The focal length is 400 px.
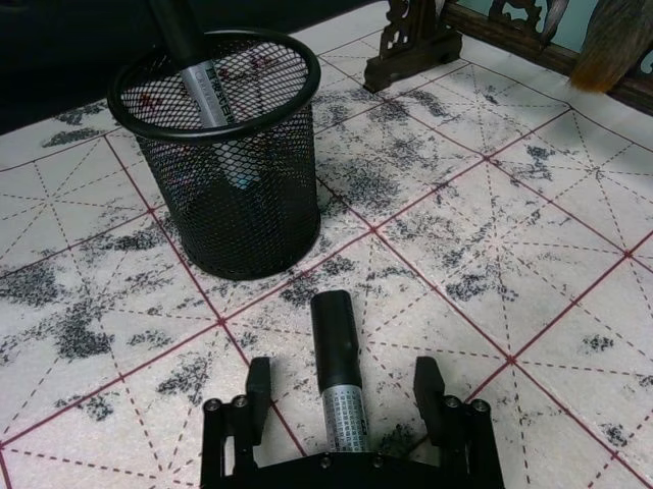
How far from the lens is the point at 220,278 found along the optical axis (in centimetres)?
22.1

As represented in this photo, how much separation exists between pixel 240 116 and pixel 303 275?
9.7cm

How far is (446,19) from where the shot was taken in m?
0.296

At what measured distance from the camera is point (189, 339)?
0.650ft

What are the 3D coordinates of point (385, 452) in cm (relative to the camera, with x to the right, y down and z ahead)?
(2.5, 8.6, 16.5)

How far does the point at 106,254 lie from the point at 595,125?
346mm

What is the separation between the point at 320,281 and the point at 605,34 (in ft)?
0.621

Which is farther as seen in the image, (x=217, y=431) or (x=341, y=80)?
(x=341, y=80)

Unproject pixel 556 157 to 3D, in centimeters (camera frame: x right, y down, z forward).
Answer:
(15.9, -6.0, 27.3)

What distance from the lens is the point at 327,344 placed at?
175mm

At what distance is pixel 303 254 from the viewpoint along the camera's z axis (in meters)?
0.228

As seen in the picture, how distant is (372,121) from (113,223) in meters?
0.195

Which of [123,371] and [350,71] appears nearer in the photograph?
[123,371]

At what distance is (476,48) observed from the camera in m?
0.374

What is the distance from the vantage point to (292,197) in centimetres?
19.5

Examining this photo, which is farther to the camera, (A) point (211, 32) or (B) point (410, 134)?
(B) point (410, 134)

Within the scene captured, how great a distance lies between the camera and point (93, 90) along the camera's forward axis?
0.350 m

